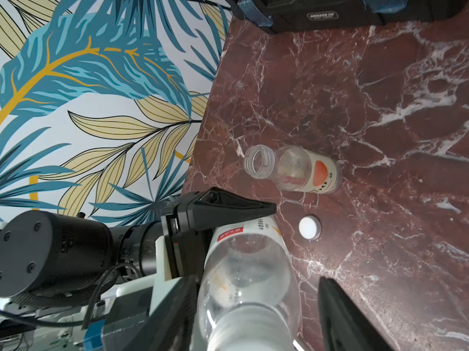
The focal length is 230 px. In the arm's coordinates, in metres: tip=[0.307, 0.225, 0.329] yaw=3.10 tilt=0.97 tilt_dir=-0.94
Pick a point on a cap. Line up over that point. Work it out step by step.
Cap: pixel (248, 341)
Spot straight below the gripper: (404, 242)
Gap right in the image ≈ -0.002 m
Gap up in the image ≈ -0.017 m
Image right, in the arm's axes = (cos(yaw), sin(yaw)) = (cos(3.10), sin(3.10)) = (-0.999, 0.042)
Image up, in the arm's axes = (-sin(yaw), cos(yaw)) = (-0.042, -0.999)
Move = gap right × image right + gap up × image up = -0.002 × (-0.999, 0.042) + (-0.017) × (-0.042, -0.999) = (0.003, 0.017) m
Target = tip + move = (0.307, 0.225) + (0.003, 0.017) = (0.310, 0.242) m
Length of the move = √(0.003² + 0.017²) = 0.017 m
Lined up to begin with (within 0.02 m)? 0.017 < 0.02, so yes
